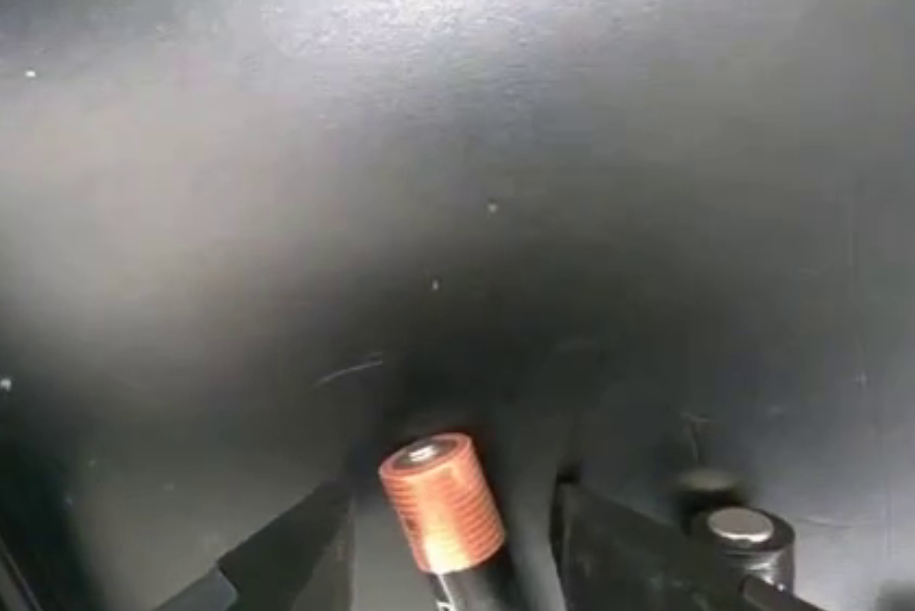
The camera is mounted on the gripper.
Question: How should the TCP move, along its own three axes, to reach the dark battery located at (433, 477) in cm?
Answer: 0.4 cm left, 1.0 cm up and 0.8 cm back

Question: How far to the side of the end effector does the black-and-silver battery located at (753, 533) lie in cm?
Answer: 4.0 cm right

